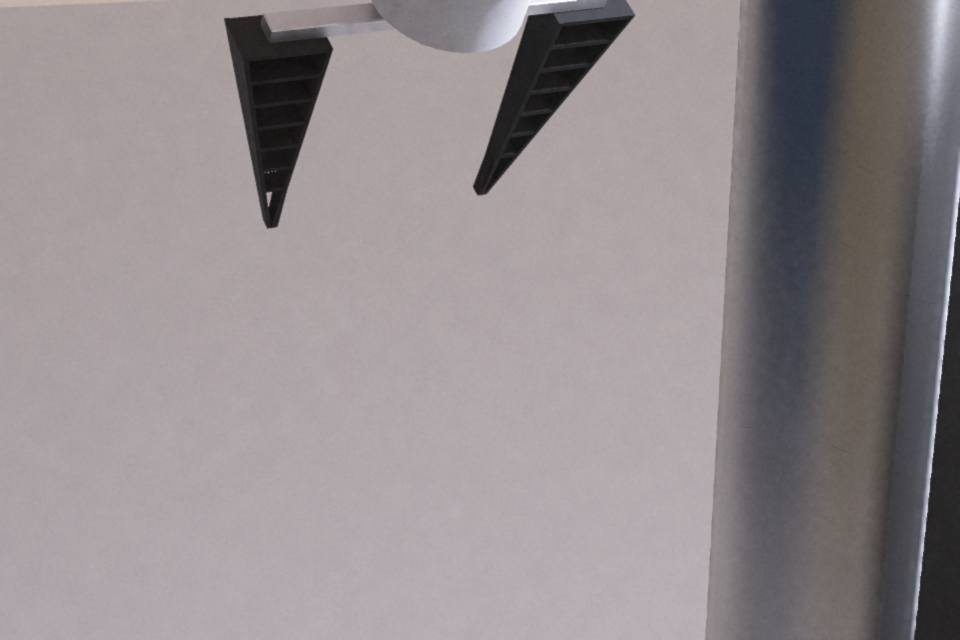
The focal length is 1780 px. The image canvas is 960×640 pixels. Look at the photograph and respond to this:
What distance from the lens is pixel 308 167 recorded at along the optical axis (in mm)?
3929

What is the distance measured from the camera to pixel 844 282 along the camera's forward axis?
37.0 centimetres

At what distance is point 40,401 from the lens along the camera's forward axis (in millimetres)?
2980

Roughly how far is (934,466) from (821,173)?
7.86 inches

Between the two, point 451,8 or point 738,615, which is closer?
point 738,615

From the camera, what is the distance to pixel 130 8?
15.861 ft

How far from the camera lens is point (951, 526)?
1.758 feet

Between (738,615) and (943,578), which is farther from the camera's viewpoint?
(943,578)

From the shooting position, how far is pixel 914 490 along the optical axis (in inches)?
15.52

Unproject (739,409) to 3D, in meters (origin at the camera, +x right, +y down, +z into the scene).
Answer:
(0.057, 0.020, 0.394)

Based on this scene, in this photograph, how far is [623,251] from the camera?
363.4 cm

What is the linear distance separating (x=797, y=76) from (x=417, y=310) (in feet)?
9.83

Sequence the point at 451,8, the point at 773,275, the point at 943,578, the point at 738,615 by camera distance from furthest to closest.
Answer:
the point at 451,8 > the point at 943,578 > the point at 738,615 > the point at 773,275

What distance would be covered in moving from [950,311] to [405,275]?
9.771 ft

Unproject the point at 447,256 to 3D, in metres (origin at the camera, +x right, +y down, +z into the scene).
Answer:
(-0.065, -0.127, 3.567)

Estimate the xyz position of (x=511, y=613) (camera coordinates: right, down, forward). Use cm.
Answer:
(4.5, 41.9, 253.6)

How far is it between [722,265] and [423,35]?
10.013 feet

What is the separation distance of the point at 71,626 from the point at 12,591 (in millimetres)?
122

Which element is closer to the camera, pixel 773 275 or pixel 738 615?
pixel 773 275

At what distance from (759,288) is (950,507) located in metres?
0.19

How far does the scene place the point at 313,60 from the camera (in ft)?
2.00

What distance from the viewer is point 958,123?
0.37m

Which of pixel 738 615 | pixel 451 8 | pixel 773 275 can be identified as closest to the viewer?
pixel 773 275
